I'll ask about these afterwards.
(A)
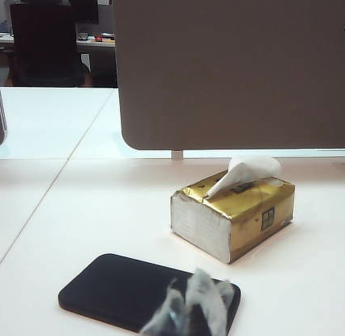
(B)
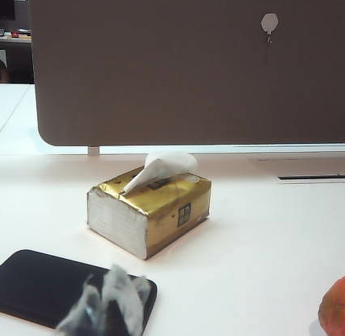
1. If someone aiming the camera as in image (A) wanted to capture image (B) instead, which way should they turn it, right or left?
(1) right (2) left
(1) right
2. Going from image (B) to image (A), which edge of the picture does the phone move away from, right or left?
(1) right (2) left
(2) left
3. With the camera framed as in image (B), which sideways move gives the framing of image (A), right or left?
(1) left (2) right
(1) left
